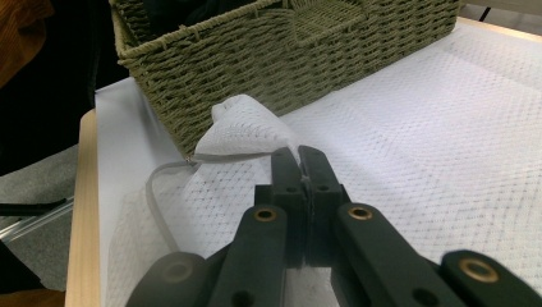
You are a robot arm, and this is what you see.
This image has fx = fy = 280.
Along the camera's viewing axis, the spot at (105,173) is 31.0 centimeters out.
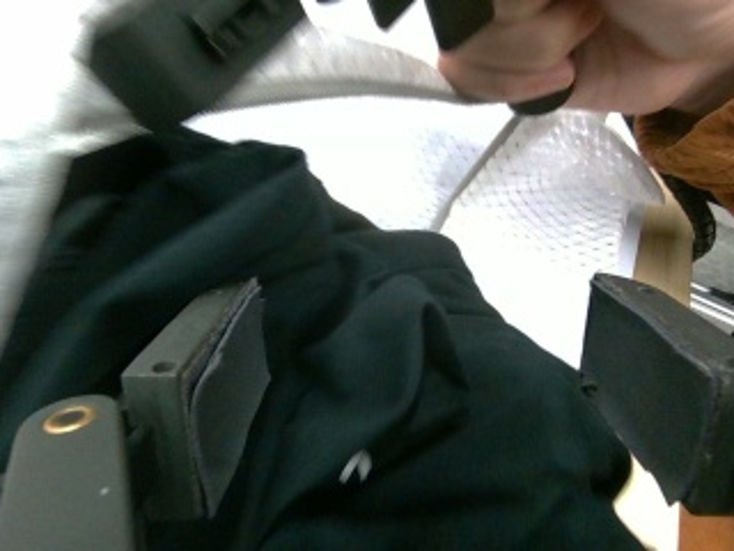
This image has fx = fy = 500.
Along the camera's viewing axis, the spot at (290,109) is 26.3 centimeters out.
